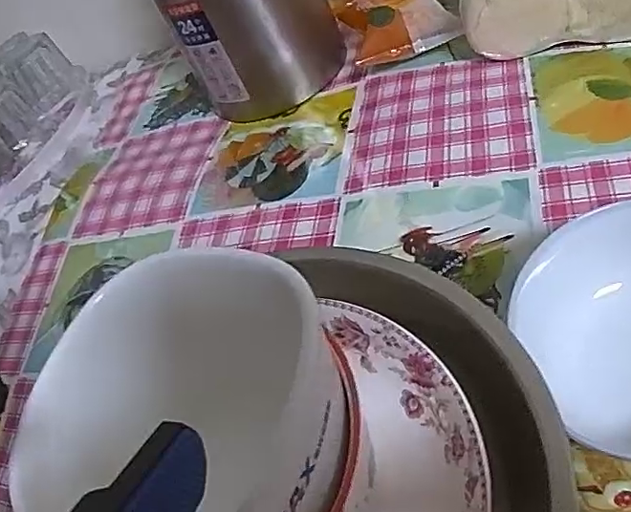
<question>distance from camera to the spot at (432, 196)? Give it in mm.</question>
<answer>It's roughly 340 mm from the lens.</answer>
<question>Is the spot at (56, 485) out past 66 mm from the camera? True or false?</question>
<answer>True.</answer>
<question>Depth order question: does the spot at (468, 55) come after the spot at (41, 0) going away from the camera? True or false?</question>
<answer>False.</answer>
